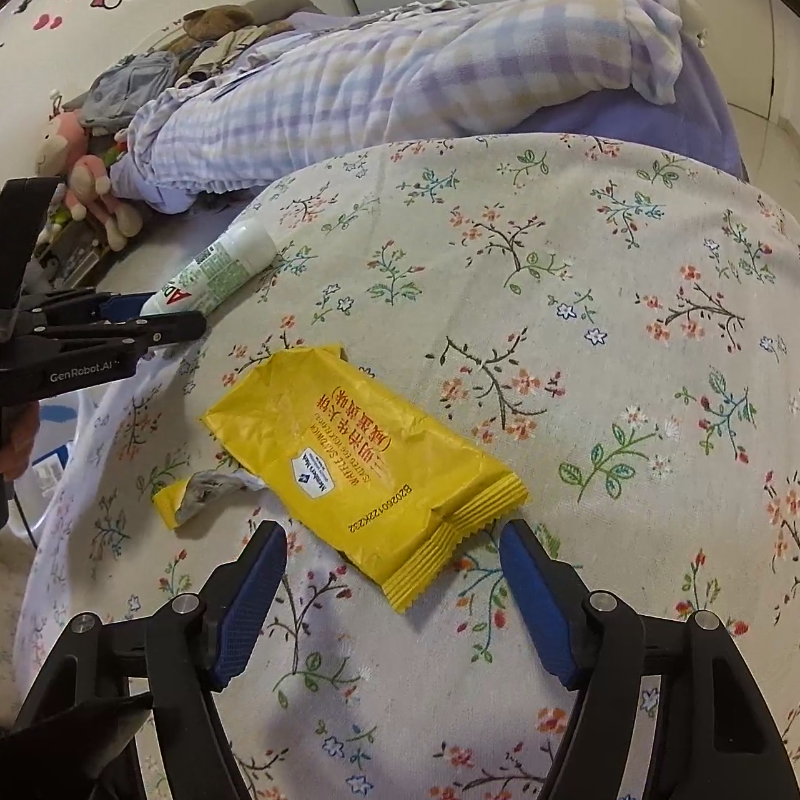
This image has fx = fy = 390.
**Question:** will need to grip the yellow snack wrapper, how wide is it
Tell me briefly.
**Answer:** The width of the yellow snack wrapper is 0.057 m.

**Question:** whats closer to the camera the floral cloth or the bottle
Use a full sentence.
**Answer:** Comparing the floral cloth and the bottle, the smaller distance from the camera belongs to the floral cloth.

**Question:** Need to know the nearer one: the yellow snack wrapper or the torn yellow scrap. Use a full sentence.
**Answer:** Between the yellow snack wrapper and the torn yellow scrap, the one that comes first in depth is the yellow snack wrapper.

